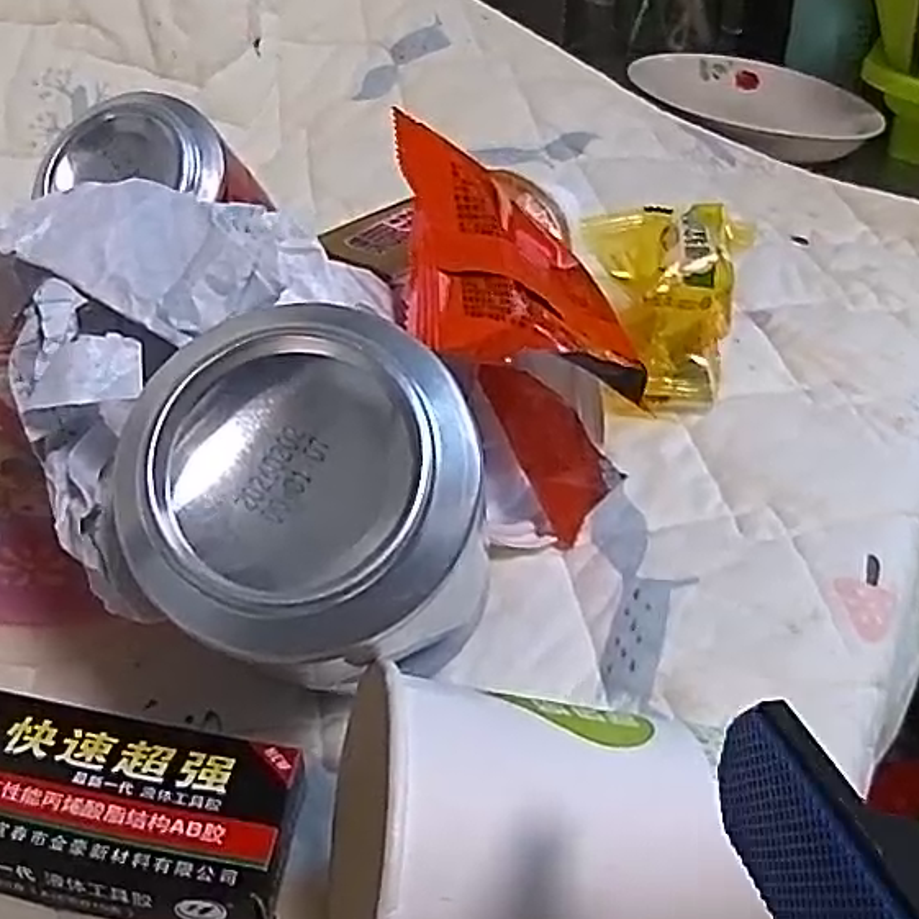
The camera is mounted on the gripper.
If this photo were flipped top-to-bottom, would the yellow wrapper at (x=683, y=271) be to the left or right of the white paper cup? Right
From the camera's angle, does the yellow wrapper at (x=683, y=271) head right if it's pushed away from the white paper cup? Yes
If pixels are streamed from the bottom row upward, does the yellow wrapper at (x=683, y=271) arrive before the white paper cup? No
A scanner reads this picture one horizontal line at a time, beginning with the top line. Which of the white paper cup or the orange wrapper at (x=503, y=271) does it reach first? The orange wrapper
Which fits the blank to make this true, closer to or farther from: 'the white paper cup is ___ the camera than the orange wrapper at (x=503, y=271)'? Closer to
